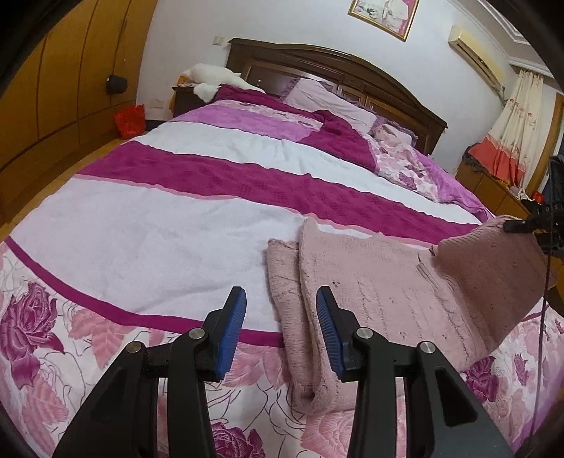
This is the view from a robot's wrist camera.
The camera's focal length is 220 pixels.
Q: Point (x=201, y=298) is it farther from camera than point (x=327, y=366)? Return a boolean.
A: true
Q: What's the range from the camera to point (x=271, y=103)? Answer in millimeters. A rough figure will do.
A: 1220 mm
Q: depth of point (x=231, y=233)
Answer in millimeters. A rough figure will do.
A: 259 mm
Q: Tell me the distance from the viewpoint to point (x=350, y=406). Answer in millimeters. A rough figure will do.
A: 127 mm
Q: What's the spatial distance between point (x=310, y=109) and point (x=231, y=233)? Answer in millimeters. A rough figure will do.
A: 1460 mm
